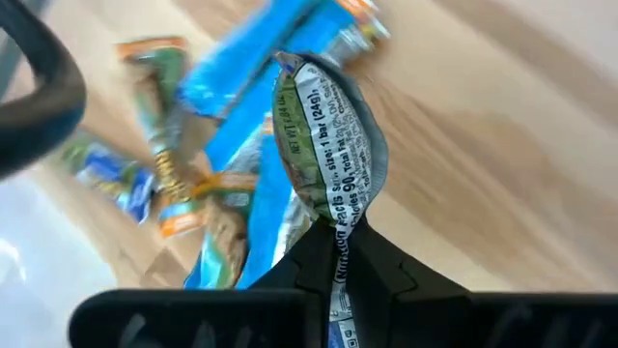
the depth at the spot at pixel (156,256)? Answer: Close to 22.1 cm.
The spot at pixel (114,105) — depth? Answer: I'd say 23.1 cm.
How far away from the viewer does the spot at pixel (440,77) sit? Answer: I'd say 15.9 cm.
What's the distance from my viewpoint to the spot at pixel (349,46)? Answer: Close to 15.6 cm.
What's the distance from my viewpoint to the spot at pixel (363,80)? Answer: 17.2 cm from the camera.
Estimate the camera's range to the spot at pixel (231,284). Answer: Estimated at 17.5 cm.
